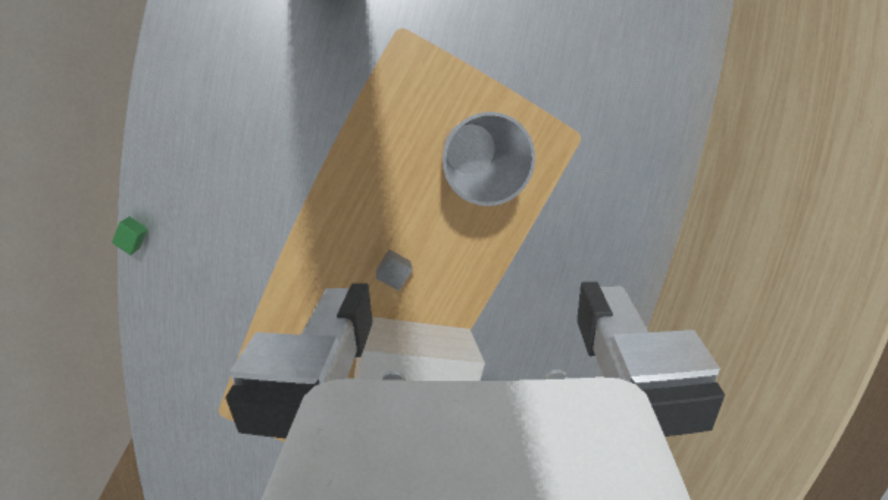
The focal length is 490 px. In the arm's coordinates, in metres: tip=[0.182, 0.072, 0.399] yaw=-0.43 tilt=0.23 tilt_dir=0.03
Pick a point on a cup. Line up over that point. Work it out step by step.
Cup: pixel (488, 158)
Spot straight below the gripper: (404, 164)
Error right in the picture ≈ 0.085 m
Error up in the picture ≈ 0.004 m
Picture right, in the arm's axes = (cos(yaw), sin(yaw)) = (cos(-0.43), sin(-0.43)) = (0.909, -0.417)
Picture up, in the arm's axes = (-sin(yaw), cos(yaw)) = (0.417, 0.909)
Move = error right · picture right + error up · picture up = 0.085 · (0.909, -0.417) + 0.004 · (0.417, 0.909) = (0.079, -0.032) m
Goal = tip + move = (0.182, 0.072) + (0.079, -0.032) = (0.261, 0.040) m
Length of the move = √(0.079² + (-0.032)²) = 0.085 m
Lined up to begin with (within 0.02 m)? 0.085 ≥ 0.02, so no
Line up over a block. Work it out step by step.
Block: pixel (394, 269)
Spot straight below the gripper: (404, 164)
Error right in the picture ≈ -0.015 m
Error up in the picture ≈ -0.101 m
Picture right, in the arm's axes = (cos(yaw), sin(yaw)) = (cos(-0.43), sin(-0.43)) = (0.909, -0.417)
Picture up, in the arm's axes = (-sin(yaw), cos(yaw)) = (0.417, 0.909)
Move = error right · picture right + error up · picture up = -0.015 · (0.909, -0.417) + (-0.101) · (0.417, 0.909) = (-0.056, -0.086) m
Goal = tip + move = (0.182, 0.072) + (-0.056, -0.086) = (0.126, -0.014) m
Length of the move = √((-0.056)² + (-0.086)²) = 0.103 m
Lined up to begin with (within 0.02 m)? 0.103 ≥ 0.02, so no
